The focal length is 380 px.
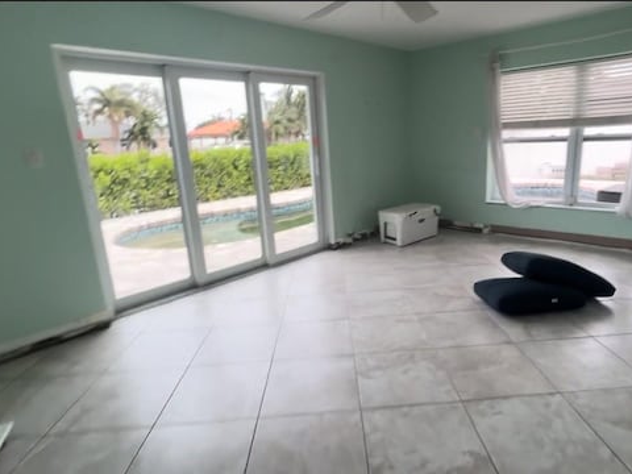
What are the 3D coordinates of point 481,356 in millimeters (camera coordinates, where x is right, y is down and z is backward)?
(986, 709, -2152)

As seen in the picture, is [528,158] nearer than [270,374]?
No

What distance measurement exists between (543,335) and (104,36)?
2654 mm

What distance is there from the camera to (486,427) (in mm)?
1618

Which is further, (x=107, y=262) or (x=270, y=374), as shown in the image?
(x=107, y=262)

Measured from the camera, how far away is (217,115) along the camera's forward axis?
3.14 m

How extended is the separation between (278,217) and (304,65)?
154cm

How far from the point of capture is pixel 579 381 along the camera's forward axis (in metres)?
1.85

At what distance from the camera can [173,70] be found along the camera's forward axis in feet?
9.88

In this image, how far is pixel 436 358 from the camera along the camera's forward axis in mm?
2167

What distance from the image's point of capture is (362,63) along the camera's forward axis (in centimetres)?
432

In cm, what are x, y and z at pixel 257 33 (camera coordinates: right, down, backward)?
(-21, -74, -139)

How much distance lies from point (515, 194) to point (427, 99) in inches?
64.0

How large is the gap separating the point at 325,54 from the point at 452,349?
3135 mm

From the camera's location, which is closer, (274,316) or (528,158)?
(274,316)

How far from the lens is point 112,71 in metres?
2.36

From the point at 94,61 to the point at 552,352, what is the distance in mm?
3021

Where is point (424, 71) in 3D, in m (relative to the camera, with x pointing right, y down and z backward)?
(1.36, -2.05, -4.57)

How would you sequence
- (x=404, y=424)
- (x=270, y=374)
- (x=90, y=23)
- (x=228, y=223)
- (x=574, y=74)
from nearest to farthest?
(x=90, y=23) → (x=404, y=424) → (x=270, y=374) → (x=574, y=74) → (x=228, y=223)

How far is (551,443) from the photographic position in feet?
4.90

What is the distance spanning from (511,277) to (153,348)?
111 inches

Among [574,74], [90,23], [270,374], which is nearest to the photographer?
[90,23]

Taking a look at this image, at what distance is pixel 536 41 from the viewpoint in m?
1.14
